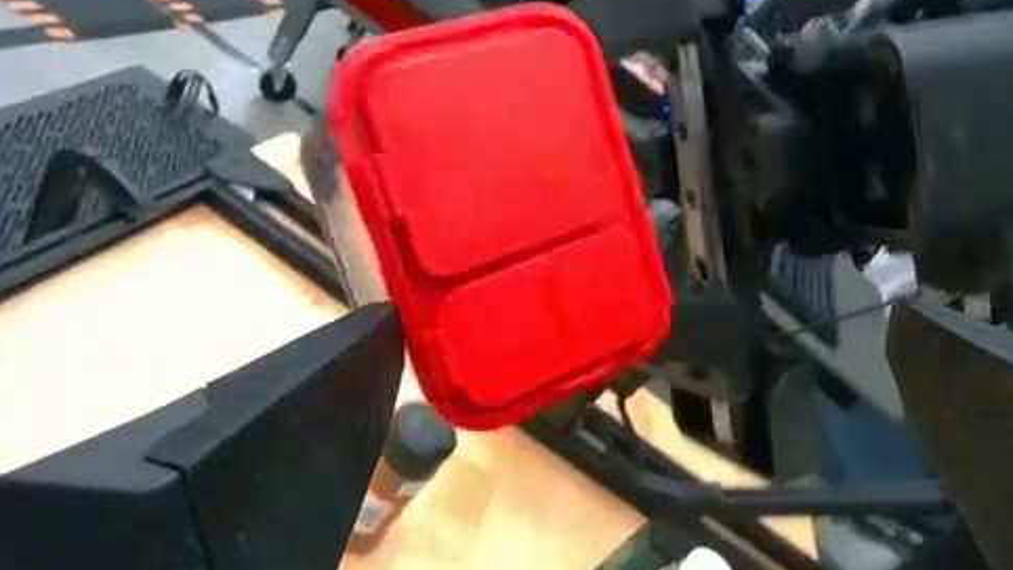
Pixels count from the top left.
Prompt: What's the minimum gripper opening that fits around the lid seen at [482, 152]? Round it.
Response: 2 inches.

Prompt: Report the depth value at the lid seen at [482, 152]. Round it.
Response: 4 inches.

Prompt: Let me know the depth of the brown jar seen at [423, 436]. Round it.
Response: 16 inches.

